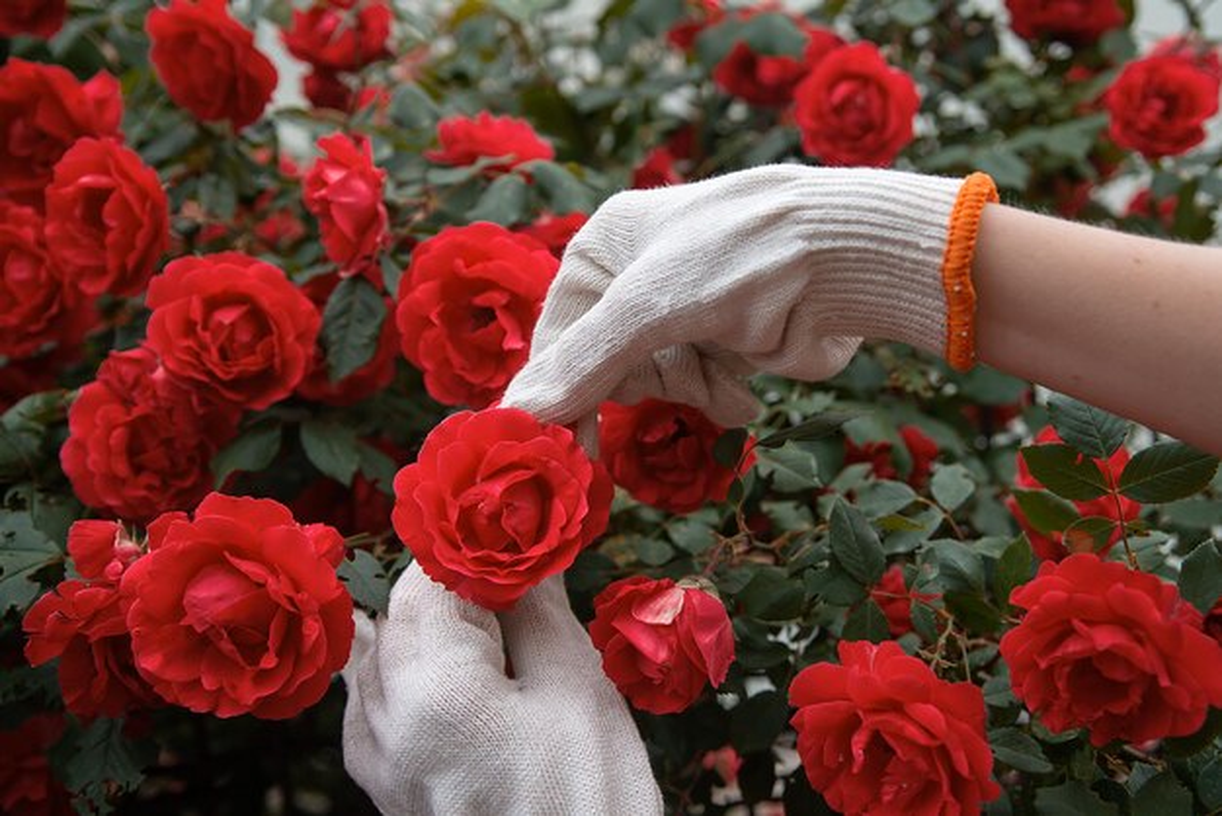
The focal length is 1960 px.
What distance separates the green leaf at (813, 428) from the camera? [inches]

29.5 in

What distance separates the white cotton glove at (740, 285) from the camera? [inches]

26.1 in

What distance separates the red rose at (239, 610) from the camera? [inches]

25.9 in

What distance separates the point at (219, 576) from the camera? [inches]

26.1 in

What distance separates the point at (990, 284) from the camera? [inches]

25.5 in

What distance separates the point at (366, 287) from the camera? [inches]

32.5 in

